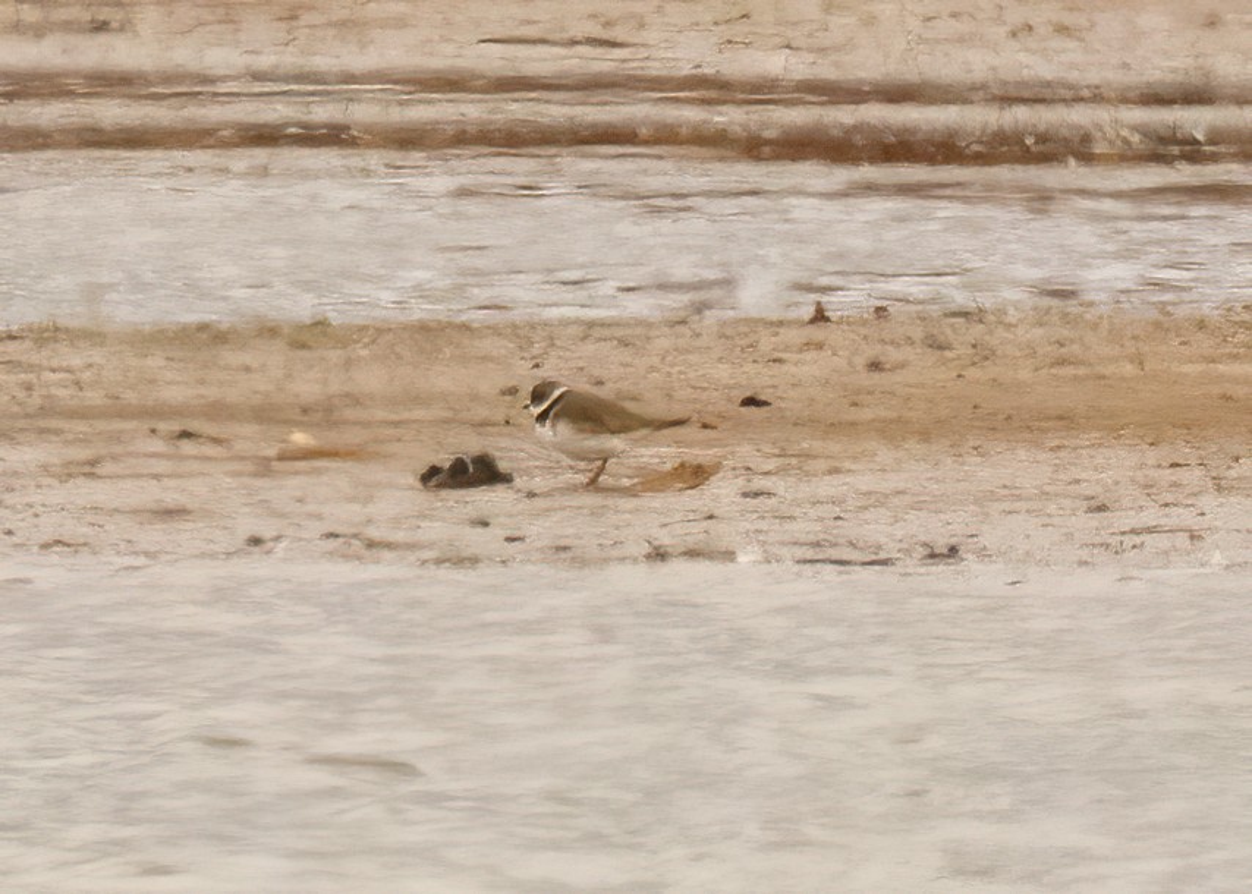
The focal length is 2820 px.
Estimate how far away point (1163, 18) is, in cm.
328.9
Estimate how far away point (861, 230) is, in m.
3.105
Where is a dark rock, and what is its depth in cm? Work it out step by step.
Location: (465, 474)
Edge pixels: (418, 478), (510, 475)
Size in the image = √((510 − 418)² + (478 − 475)²) = 92 px
True size ≈ 9.0 cm
Depth = focal length × true size ÷ size in the image = 2820 × 9.0 ÷ 92 = 275.9 cm
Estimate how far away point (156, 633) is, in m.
2.411
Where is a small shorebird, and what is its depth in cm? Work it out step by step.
Location: (587, 424)
Edge pixels: (527, 408), (680, 424)
Size in the image = √((680 − 527)² + (424 − 408)²) = 154 px
True size ≈ 15.5 cm
Depth = focal length × true size ÷ size in the image = 2820 × 15.5 ÷ 154 = 283.8 cm
